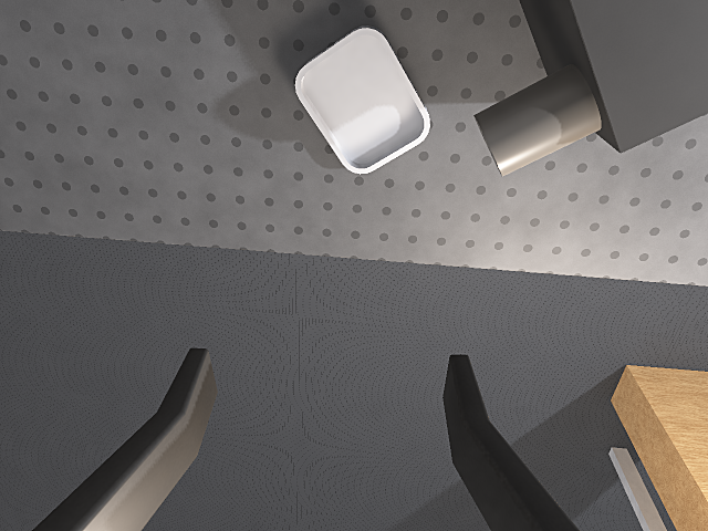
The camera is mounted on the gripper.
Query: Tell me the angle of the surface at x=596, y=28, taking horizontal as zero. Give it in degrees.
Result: 0
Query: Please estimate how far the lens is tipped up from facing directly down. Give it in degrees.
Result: 31
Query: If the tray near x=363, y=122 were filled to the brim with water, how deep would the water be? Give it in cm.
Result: 1.2
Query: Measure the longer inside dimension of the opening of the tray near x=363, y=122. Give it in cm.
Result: 9.7
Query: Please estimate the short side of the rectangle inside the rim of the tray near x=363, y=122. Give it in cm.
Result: 7.7
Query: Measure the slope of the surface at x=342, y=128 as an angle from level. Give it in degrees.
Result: 0
